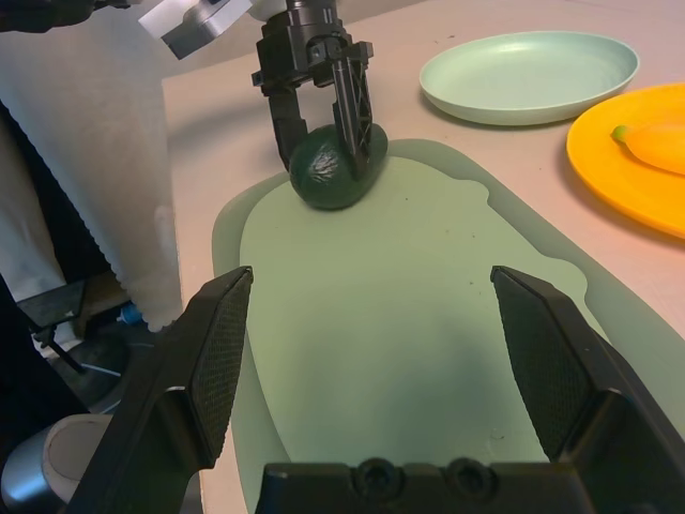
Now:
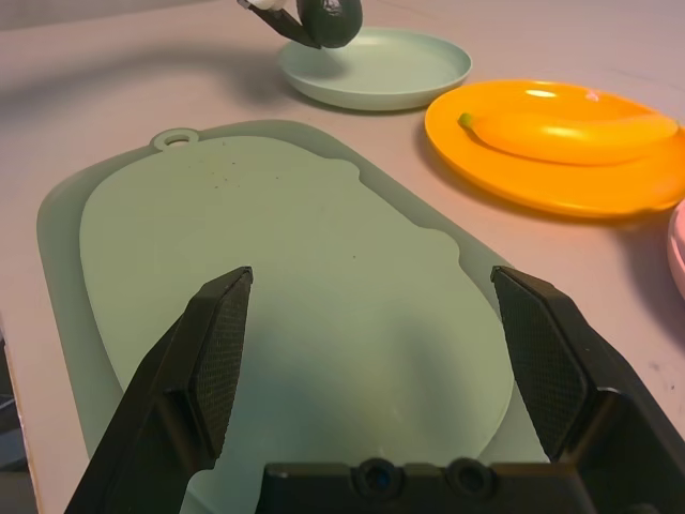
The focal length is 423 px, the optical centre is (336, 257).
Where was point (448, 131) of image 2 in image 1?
[595, 147]
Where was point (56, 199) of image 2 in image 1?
[226, 214]
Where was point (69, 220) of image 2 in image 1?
[234, 232]
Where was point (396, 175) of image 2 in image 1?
[528, 197]
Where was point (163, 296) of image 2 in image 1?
[297, 304]
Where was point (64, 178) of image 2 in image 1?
[233, 196]
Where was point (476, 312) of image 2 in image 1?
hidden
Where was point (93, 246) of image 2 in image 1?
[249, 256]
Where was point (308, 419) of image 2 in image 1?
[405, 431]
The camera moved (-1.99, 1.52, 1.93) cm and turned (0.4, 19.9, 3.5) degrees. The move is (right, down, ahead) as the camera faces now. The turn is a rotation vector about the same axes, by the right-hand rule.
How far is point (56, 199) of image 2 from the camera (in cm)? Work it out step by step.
Match in image 1: (226, 214)
Lens distortion: small
Without the rotation = (226, 214) rotated by (-0.4, -19.9, -3.5) degrees = (43, 223)
Shift in y = 223 − 199 = 24 px
Pixels from centre = 223 − 257 = -34 px
Depth = (focal length × move down − pixels from centre × move ahead) ÷ shift = (423 × 1.52 − (-34) × 1.93) ÷ 24 = (642.96 − (-65.62)) ÷ 24 = 708.58 ÷ 24 = 29.5 cm
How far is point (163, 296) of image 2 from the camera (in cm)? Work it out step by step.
Match in image 1: (297, 304)
Lens distortion: small
Without the rotation = (297, 304) rotated by (-0.4, -19.9, -3.5) degrees = (141, 319)
Shift in y = 319 − 296 = 23 px
Pixels from centre = 319 − 257 = 62 px
Depth = (focal length × move down − pixels from centre × move ahead) ÷ shift = (423 × 1.52 − 62 × 1.93) ÷ 23 = (642.96 − 119.66) ÷ 23 = 523.3 ÷ 23 = 22.8 cm
